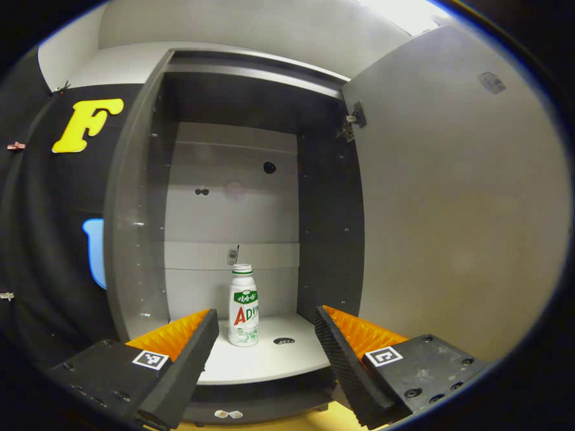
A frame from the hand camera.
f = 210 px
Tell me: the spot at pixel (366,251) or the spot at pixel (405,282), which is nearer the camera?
The spot at pixel (405,282).
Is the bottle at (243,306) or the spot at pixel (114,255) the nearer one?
The spot at pixel (114,255).
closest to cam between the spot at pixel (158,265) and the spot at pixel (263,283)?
The spot at pixel (158,265).
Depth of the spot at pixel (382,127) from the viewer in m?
0.288 m.
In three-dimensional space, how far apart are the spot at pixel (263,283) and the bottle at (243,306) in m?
0.183 m.
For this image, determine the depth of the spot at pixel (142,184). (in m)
0.257 m.
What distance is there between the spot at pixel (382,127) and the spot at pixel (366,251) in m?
0.236 m.
